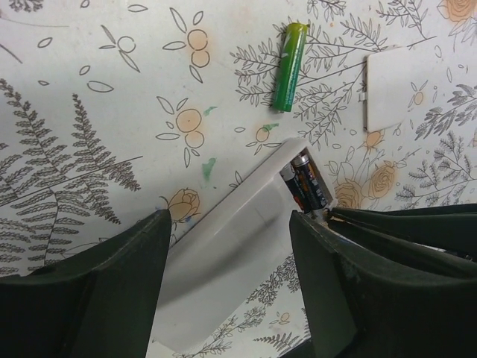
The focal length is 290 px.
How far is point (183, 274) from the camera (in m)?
0.147
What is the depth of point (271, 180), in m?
0.156
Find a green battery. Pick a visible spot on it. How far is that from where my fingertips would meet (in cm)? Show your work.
Where the fingertips would meet: pixel (229, 217), depth ≈ 14.9 cm
Green battery: pixel (295, 36), depth ≈ 14.3 cm
Ahead = object depth − fingertip depth = 14.3 − 14.9 = -0.6 cm
Right of the fingertips ≈ 3.2 cm
Down from the fingertips ≈ -8.9 cm
Distance = √(ahead² + right² + down²) = √((-0.6)² + 3.2² + (-8.9)²) = 9.5 cm
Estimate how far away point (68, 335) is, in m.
0.062
